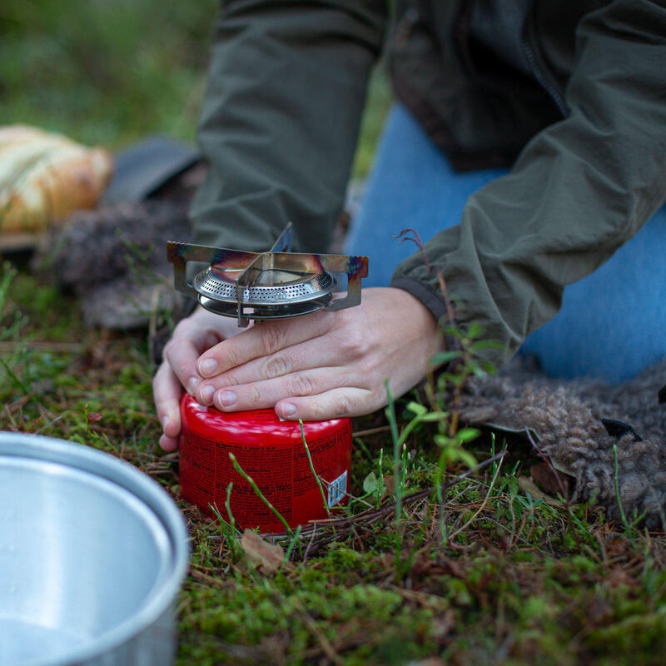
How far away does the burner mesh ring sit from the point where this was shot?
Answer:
59.4 cm
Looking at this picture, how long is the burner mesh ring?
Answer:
8.6 cm
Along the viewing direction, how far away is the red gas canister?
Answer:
59.6 cm
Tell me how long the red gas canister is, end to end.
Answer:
10.8 cm
